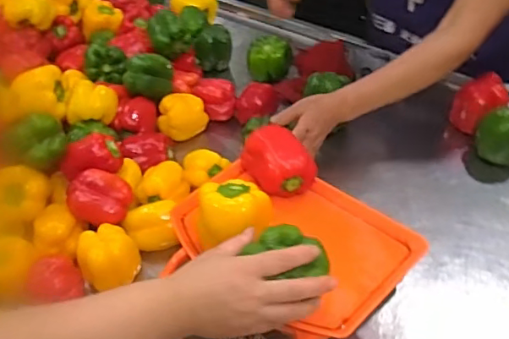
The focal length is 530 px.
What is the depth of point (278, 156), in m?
0.69
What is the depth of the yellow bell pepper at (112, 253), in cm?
78.9
